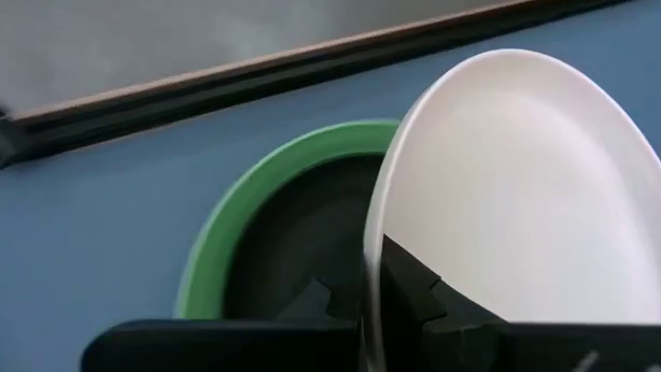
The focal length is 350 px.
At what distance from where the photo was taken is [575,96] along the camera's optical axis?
6.27 inches

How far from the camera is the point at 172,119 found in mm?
266

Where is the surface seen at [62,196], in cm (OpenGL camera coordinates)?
(-18.8, -0.7, -24.2)

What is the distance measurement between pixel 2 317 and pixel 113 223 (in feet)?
0.27

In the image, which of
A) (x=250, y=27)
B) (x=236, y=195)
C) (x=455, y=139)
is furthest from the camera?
(x=250, y=27)

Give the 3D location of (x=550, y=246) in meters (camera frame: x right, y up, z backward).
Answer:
(0.102, -0.028, -0.161)

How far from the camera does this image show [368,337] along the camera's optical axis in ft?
0.28

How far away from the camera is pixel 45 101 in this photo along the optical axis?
0.826ft

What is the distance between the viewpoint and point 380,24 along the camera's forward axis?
12.76 inches

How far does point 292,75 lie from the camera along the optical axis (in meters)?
0.28

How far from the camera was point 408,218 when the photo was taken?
12.5 cm

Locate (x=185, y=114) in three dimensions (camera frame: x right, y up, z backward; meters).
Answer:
(-0.112, 0.055, -0.269)

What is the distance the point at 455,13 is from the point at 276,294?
1.027 ft

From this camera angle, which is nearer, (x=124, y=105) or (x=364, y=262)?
(x=364, y=262)

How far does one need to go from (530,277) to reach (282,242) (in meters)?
0.14

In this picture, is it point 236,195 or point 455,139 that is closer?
point 455,139

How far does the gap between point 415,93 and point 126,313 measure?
0.925 ft

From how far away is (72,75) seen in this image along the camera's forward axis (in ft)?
0.86

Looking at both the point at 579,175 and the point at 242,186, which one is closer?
the point at 579,175

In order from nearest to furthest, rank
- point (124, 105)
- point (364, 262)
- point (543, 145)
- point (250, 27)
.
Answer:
1. point (364, 262)
2. point (543, 145)
3. point (124, 105)
4. point (250, 27)

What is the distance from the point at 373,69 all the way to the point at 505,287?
0.740 feet

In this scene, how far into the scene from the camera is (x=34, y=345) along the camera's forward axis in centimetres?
21.4

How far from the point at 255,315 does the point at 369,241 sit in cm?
14.9
